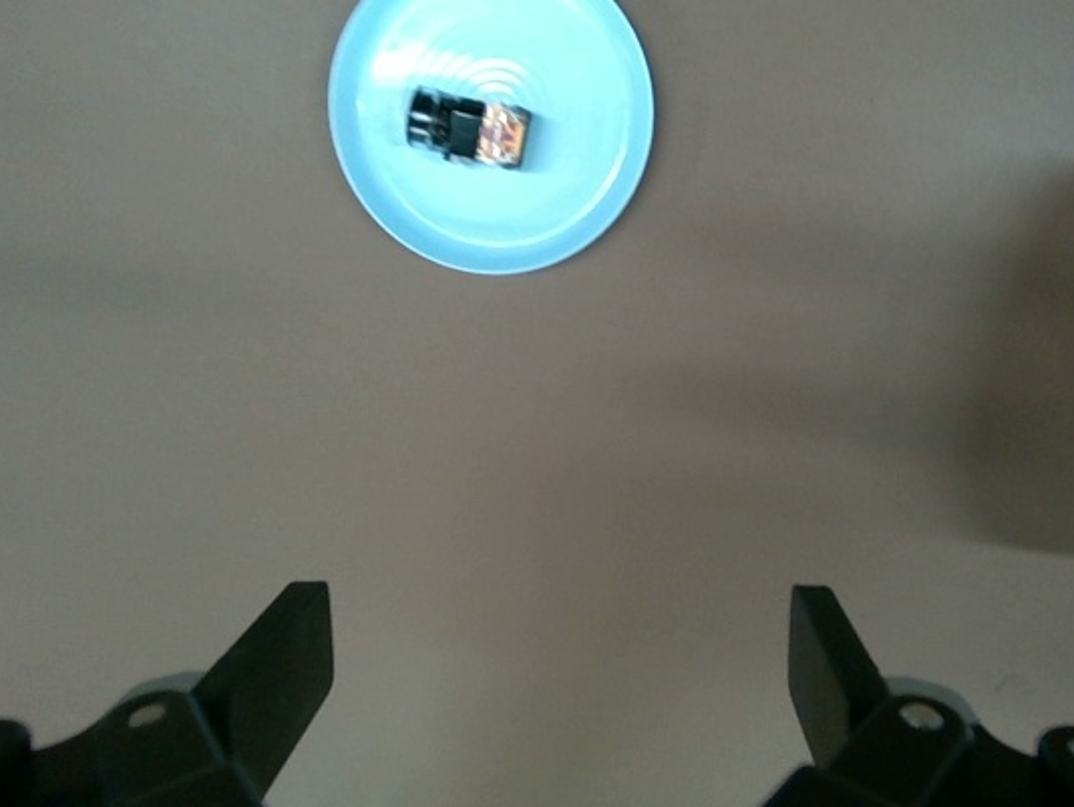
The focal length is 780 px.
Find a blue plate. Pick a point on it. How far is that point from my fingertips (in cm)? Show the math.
Where the fingertips would meet: pixel (560, 627), depth ≈ 16.4 cm
Blue plate: pixel (493, 21), depth ≈ 44.6 cm
Forward = object depth - fingertip depth = 44.6 - 16.4 = 28.2 cm
Right of the fingertips ≈ -5.6 cm
Down from the fingertips ≈ -24.1 cm
Straight-line distance = sqrt(forward^2 + right^2 + down^2) = sqrt(28.2^2 + (-5.6)^2 + (-24.1)^2) = 37.5 cm
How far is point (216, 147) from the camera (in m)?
0.471
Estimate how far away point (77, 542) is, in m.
0.538
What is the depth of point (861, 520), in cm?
52.8
